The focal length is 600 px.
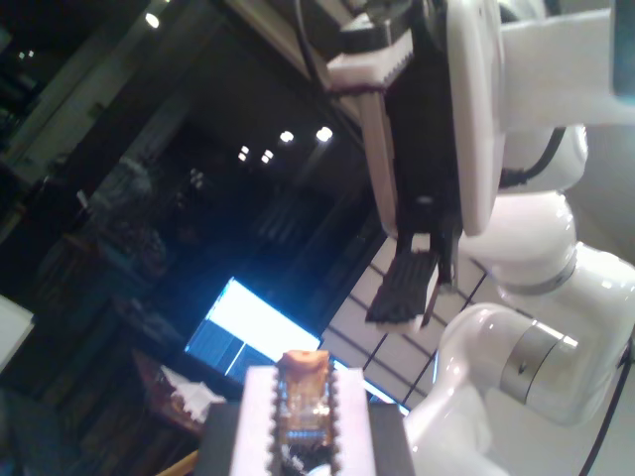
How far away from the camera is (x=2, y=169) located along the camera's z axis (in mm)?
2595

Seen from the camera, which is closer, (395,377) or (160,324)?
(160,324)

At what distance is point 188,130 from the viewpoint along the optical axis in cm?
278.8

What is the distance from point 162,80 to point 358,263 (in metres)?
1.27

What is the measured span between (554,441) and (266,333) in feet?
5.30

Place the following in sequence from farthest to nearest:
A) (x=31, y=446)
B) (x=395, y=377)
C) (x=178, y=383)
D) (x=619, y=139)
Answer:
(x=395, y=377)
(x=619, y=139)
(x=178, y=383)
(x=31, y=446)

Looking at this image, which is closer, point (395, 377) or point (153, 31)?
point (153, 31)

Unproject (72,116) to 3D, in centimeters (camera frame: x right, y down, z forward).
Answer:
(-107.3, -55.1, 266.6)

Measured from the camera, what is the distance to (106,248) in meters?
2.70

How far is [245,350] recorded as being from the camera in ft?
7.31

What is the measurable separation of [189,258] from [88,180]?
1.809 feet

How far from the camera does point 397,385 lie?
3.05 meters

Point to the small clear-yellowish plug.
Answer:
(300,398)

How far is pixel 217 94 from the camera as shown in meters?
2.81

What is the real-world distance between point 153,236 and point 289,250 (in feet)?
2.11

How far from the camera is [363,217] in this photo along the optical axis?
10.084 ft

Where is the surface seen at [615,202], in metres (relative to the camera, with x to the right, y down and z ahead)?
(1.351, -0.181, 2.777)

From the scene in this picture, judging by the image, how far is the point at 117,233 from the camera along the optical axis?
272.2 centimetres
